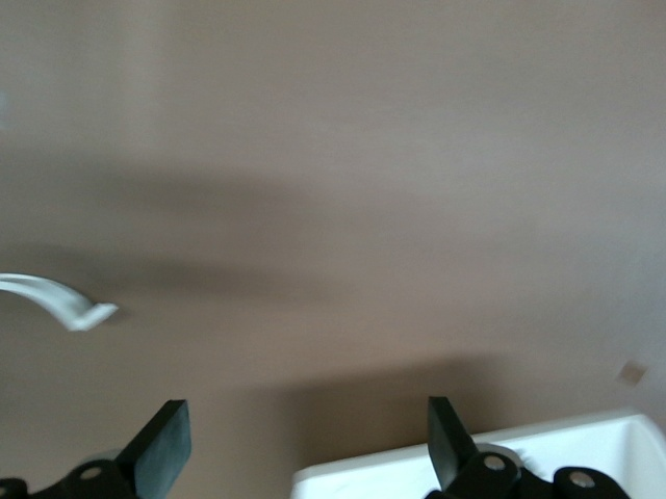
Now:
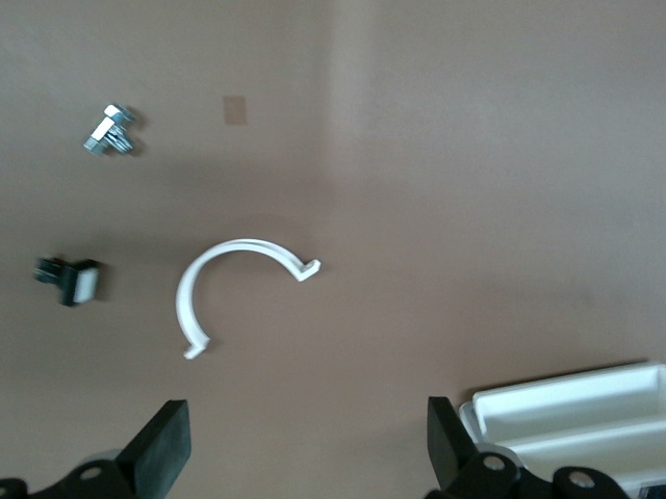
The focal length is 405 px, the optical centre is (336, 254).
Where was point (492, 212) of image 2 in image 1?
[326, 254]
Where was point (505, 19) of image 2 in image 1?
[332, 24]
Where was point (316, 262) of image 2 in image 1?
[105, 307]
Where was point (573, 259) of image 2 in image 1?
[426, 315]
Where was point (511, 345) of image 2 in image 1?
[356, 415]
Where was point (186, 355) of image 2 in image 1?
out of view
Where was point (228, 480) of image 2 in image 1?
out of view
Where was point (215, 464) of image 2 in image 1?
out of view
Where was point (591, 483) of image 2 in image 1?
on the gripper
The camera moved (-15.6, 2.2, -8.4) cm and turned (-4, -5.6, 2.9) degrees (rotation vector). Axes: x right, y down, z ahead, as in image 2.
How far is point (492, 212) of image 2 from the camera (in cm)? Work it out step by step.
Same point in image 1: (326, 254)
Lens distortion: small
Without the rotation = (326, 254) rotated by (4, 5.6, -2.9) degrees = (365, 225)
Parallax in x = 365 - 492 = -127 px
Pixels from centre = 365 - 336 = 29 px
Depth = (focal length · move right - pixels from centre · move ahead) / parallax = (405 · (-15.6) - 29 · (-8.4)) / (-127) = (-6318 - (-243.6)) / (-127) = -6074.4 / (-127) = 47.8 cm
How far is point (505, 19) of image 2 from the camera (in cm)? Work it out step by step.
Same point in image 1: (332, 24)
Lens distortion: small
Without the rotation = (332, 24) rotated by (4, 5.6, -2.9) degrees = (359, -16)
Parallax in x = 359 - 505 = -146 px
Pixels from centre = 359 - 336 = 23 px
Depth = (focal length · move right - pixels from centre · move ahead) / parallax = (405 · (-15.6) - 23 · (-8.4)) / (-146) = (-6318 - (-193.2)) / (-146) = -6124.8 / (-146) = 42.0 cm
